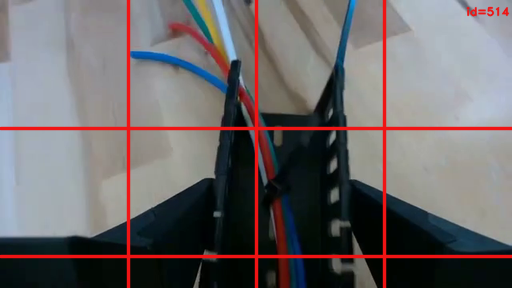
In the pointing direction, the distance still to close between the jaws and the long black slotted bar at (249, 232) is 0.01 m.
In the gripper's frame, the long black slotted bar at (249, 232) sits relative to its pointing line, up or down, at 0.03 m down.
